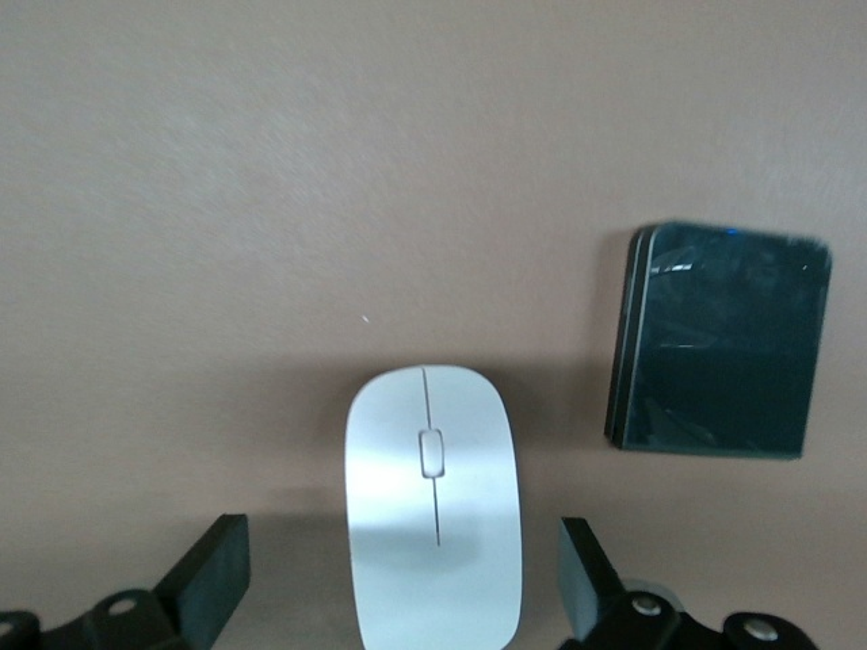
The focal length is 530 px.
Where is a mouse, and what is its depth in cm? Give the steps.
Position in the image: (431, 470)
Edge pixels: (346, 511), (518, 505)
Span in pixels = √((518 - 346)² + (511 - 505)²) = 172 px
Real span ≈ 5.5 cm
Distance = focal length · real span / span in pixels = 530 · 5.5 / 172 = 16.9 cm
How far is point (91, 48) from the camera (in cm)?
17.0
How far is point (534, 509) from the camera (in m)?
0.20
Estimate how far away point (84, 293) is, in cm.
17.7
